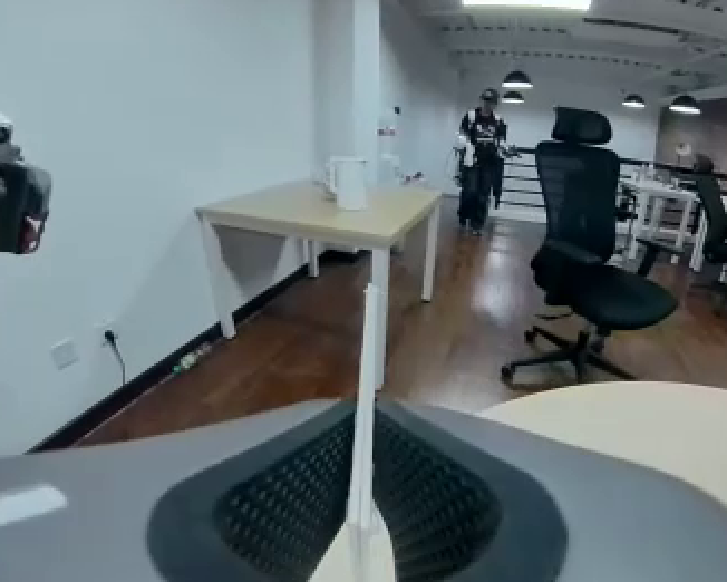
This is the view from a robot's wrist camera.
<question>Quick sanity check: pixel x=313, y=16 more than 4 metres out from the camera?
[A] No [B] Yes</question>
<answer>[A] No</answer>
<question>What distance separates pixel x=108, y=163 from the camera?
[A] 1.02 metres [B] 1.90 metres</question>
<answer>[A] 1.02 metres</answer>
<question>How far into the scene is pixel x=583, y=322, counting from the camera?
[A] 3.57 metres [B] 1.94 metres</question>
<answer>[B] 1.94 metres</answer>
